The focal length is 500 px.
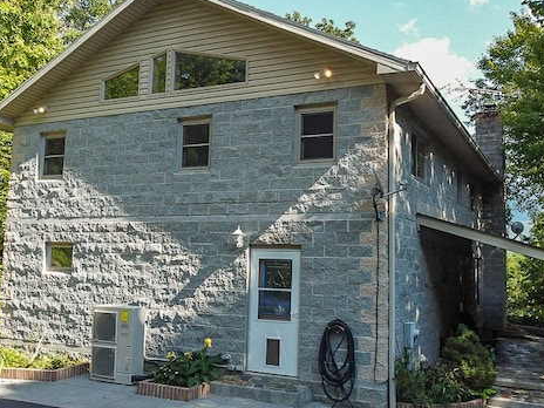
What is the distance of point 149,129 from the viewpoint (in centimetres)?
899

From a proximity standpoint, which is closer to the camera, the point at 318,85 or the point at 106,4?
the point at 318,85

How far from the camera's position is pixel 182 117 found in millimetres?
8708

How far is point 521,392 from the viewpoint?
7384 mm

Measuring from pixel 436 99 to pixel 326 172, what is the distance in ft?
6.71

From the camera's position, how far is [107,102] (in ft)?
31.3

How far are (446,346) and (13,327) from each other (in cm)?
808

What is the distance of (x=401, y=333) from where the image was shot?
7.16m

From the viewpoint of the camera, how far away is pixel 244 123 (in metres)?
8.14

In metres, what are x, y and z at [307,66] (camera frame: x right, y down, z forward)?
(0.55, -2.12, 7.62)

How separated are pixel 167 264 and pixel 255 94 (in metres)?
3.20

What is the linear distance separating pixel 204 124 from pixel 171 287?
111 inches

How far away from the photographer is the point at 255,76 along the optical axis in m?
8.09

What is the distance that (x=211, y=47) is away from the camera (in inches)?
335

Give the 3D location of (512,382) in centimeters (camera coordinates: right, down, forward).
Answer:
(383, 284, 770)

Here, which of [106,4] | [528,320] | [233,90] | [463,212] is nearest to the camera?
[233,90]

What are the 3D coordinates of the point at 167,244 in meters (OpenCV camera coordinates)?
(-1.78, 0.69, 8.52)

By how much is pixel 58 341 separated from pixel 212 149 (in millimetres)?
4643

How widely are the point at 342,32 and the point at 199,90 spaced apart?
19833mm

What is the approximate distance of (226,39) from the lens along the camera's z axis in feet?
27.5

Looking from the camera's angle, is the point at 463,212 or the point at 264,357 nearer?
the point at 264,357

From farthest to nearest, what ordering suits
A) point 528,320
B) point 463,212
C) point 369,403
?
point 528,320 > point 463,212 > point 369,403

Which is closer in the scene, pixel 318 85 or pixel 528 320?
pixel 318 85
